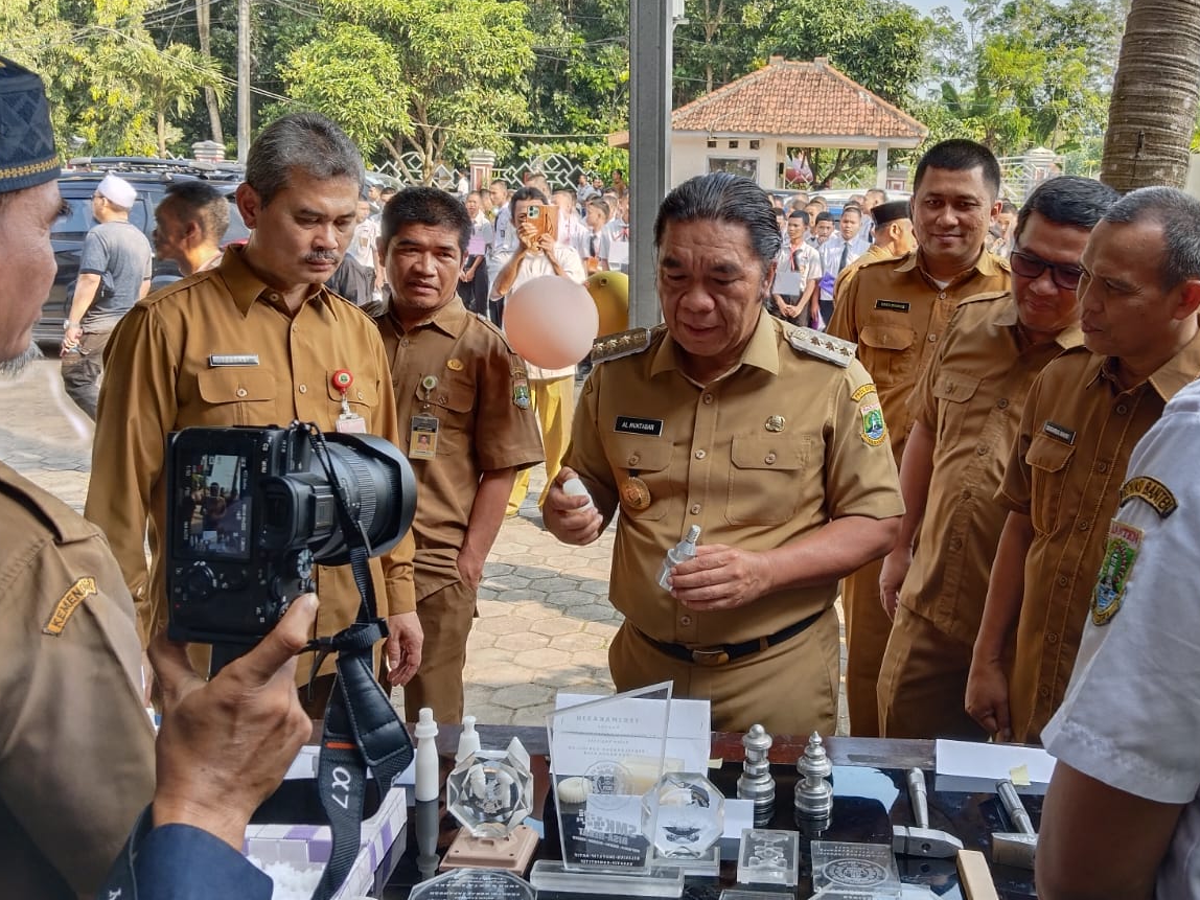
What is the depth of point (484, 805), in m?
1.761
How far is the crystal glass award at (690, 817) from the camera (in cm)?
174.0
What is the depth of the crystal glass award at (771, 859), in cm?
169.9
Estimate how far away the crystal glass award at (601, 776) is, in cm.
181.2
